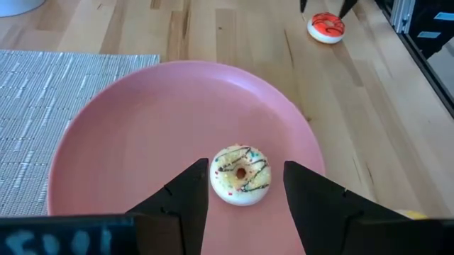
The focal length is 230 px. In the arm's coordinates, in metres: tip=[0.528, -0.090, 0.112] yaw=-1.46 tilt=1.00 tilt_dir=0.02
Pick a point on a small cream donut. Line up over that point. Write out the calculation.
Small cream donut: pixel (241, 174)
Going straight down, the gripper lands at: (229, 219)
Offset right in the image ≈ 0.007 m
Offset up in the image ≈ 0.027 m
Image right, in the arm's axes = (cos(yaw), sin(yaw)) = (cos(-1.46), sin(-1.46)) = (0.111, -0.994)
Image up, in the arm's axes = (-sin(yaw), cos(yaw)) = (0.994, 0.111)
Move = offset right × image right + offset up × image up = 0.007 × (0.111, -0.994) + 0.027 × (0.994, 0.111) = (0.028, -0.004) m
New position = tip + move = (0.528, -0.090) + (0.028, -0.004) = (0.556, -0.094) m
Length of the move = √(0.028² + (-0.004)²) = 0.028 m
Lined up before moving (within 0.02 m)? 0.028 ≥ 0.02, so no
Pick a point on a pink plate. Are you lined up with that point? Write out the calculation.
Pink plate: pixel (128, 134)
Going straight down, the gripper lands at: (229, 219)
Offset right in the image ≈ -0.089 m
Offset up in the image ≈ 0.065 m
Image right, in the arm's axes = (cos(yaw), sin(yaw)) = (cos(-1.46), sin(-1.46)) = (0.111, -0.994)
Image up, in the arm's axes = (-sin(yaw), cos(yaw)) = (0.994, 0.111)
Move = offset right × image right + offset up × image up = -0.089 × (0.111, -0.994) + 0.065 × (0.994, 0.111) = (0.055, 0.096) m
New position = tip + move = (0.528, -0.090) + (0.055, 0.096) = (0.583, 0.006) m
Length of the move = √(0.055² + 0.096²) = 0.111 m
Lined up (within 0.02 m)? 0.111 ≥ 0.02, so no
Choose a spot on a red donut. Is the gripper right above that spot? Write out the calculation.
Red donut: pixel (326, 27)
Going straight down, the gripper lands at: (229, 219)
Offset right in the image ≈ 0.126 m
Offset up in the image ≈ 0.239 m
Image right, in the arm's axes = (cos(yaw), sin(yaw)) = (cos(-1.46), sin(-1.46)) = (0.111, -0.994)
Image up, in the arm's axes = (-sin(yaw), cos(yaw)) = (0.994, 0.111)
Move = offset right × image right + offset up × image up = 0.126 × (0.111, -0.994) + 0.239 × (0.994, 0.111) = (0.252, -0.099) m
New position = tip + move = (0.528, -0.090) + (0.252, -0.099) = (0.780, -0.189) m
Length of the move = √(0.252² + (-0.099)²) = 0.271 m
Lined up (within 0.02 m)? 0.271 ≥ 0.02, so no
